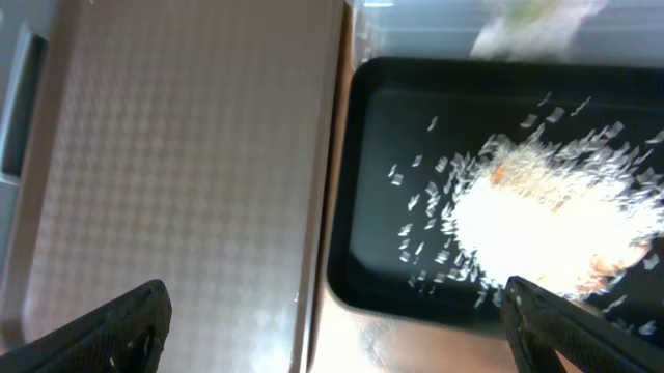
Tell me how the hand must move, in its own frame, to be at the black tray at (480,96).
The gripper should go 121 mm to the right, 24 mm up and 205 mm forward.
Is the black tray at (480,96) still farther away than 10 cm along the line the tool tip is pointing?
yes
